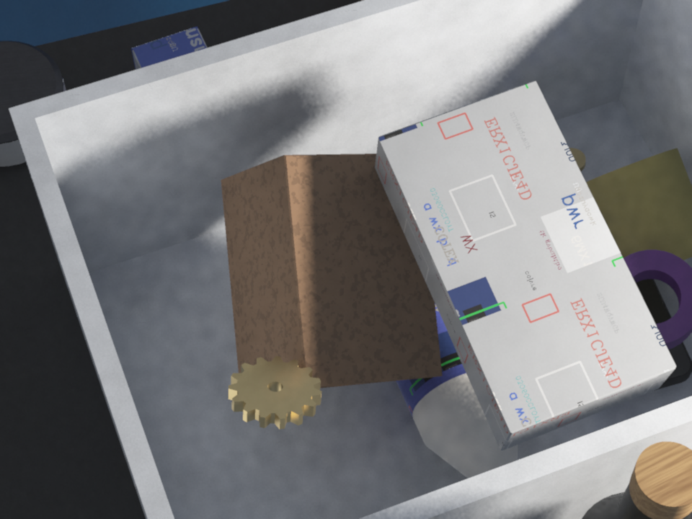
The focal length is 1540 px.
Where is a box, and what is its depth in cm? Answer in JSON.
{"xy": [521, 264], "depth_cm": 78.0}
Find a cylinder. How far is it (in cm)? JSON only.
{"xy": [647, 205], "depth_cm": 90.0}
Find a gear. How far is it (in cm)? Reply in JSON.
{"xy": [274, 392], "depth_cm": 78.3}
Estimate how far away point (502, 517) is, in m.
0.75
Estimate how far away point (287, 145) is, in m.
0.94
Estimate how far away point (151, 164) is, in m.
0.90
